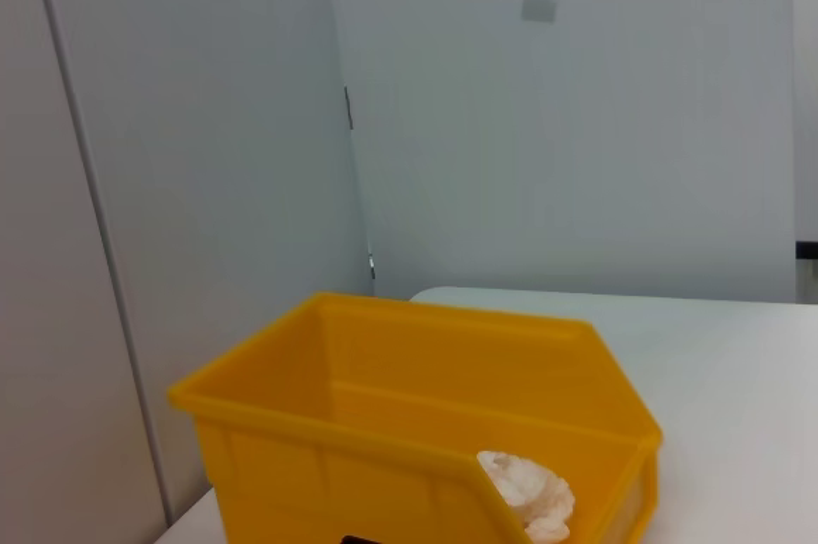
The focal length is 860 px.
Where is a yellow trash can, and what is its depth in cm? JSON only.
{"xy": [340, 433], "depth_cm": 39.1}
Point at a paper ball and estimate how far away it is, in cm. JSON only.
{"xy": [525, 491], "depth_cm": 45.8}
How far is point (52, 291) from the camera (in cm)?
47.9
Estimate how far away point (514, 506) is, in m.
0.442
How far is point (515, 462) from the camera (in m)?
0.472
